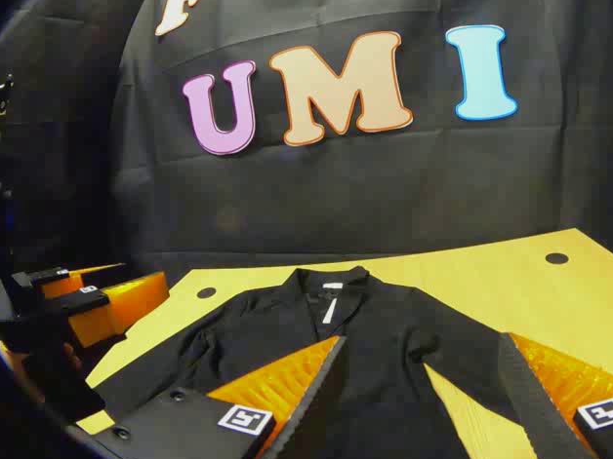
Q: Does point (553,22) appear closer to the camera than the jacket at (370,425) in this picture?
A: No.
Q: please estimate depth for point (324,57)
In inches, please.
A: 30.1 in.
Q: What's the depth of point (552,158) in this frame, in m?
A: 0.645 m.
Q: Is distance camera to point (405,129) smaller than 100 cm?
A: Yes.
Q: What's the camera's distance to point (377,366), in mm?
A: 416 mm.
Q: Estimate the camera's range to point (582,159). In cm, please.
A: 61.3 cm.
